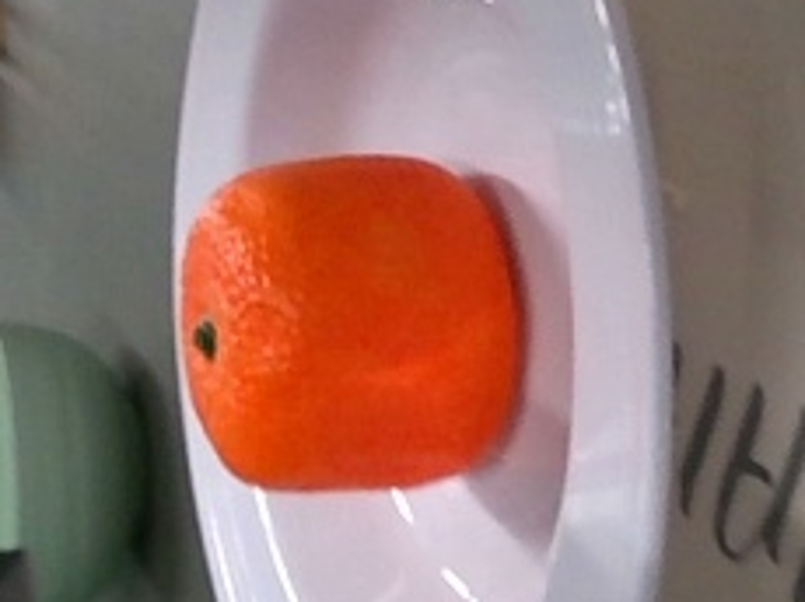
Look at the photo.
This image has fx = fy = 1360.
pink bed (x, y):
Not in this picture.
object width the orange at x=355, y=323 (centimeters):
6.3
